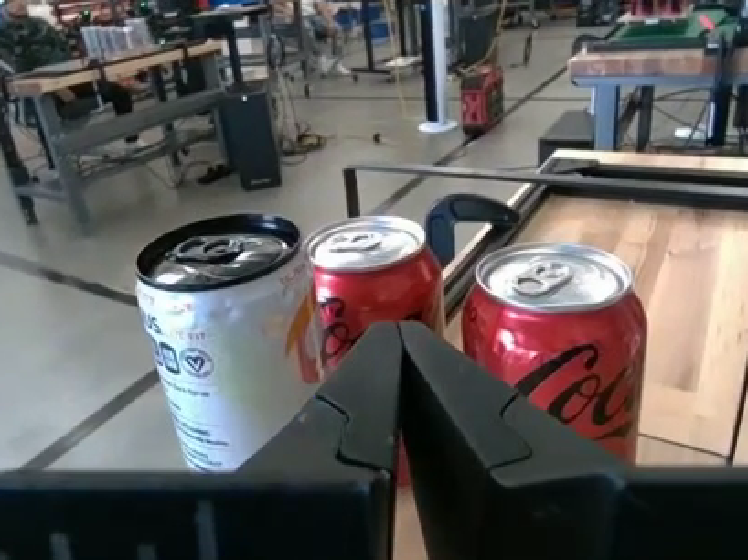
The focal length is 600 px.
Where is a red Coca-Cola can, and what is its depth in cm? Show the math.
Position in the image: (555, 317)
Opposite edges: (463, 340), (643, 357)
Span in the image = √((643 − 463)² + (357 − 340)²) = 181 px
Actual span ≈ 6.0 cm
Distance = focal length × actual span ÷ span in the image = 600 × 6.0 ÷ 181 = 19.9 cm
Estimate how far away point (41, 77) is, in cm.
306.1
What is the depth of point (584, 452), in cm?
6.1
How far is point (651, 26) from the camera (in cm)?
176.1
